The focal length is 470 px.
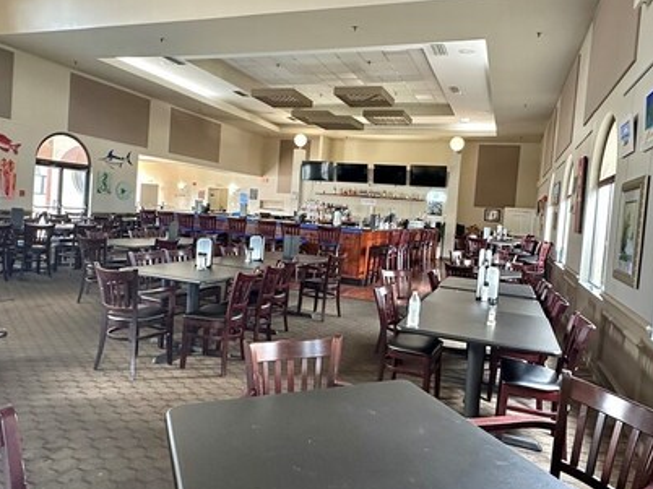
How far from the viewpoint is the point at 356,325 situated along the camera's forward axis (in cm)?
608

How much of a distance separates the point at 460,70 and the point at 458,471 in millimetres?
9604

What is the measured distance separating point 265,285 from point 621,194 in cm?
326

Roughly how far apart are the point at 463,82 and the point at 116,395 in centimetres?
944

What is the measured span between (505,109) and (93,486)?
37.6 feet

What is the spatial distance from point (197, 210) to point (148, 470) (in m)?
8.84

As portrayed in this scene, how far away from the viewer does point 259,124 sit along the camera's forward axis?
16573 mm

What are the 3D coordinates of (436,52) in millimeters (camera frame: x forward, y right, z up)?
(8606, 2065, 3582)

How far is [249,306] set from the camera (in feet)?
15.2

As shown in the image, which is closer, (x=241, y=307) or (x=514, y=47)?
(x=241, y=307)

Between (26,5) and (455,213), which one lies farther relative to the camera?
(455,213)

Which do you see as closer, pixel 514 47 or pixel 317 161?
pixel 514 47

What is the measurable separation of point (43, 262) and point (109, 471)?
8.67 meters

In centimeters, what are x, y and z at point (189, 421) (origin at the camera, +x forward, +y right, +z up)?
(152, -42, -55)

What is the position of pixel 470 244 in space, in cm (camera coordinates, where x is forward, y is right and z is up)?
(1146, 356, 1)

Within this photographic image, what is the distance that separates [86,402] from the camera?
3.52 metres

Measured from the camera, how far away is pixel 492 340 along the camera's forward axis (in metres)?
2.72

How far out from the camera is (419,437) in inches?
58.3

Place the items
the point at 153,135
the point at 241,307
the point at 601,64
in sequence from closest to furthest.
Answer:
1. the point at 241,307
2. the point at 601,64
3. the point at 153,135

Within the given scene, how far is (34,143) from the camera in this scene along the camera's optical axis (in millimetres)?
10603

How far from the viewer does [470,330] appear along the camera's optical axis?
2.91 metres

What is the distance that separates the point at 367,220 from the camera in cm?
1086

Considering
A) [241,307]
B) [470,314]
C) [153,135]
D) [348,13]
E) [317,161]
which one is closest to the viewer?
[470,314]
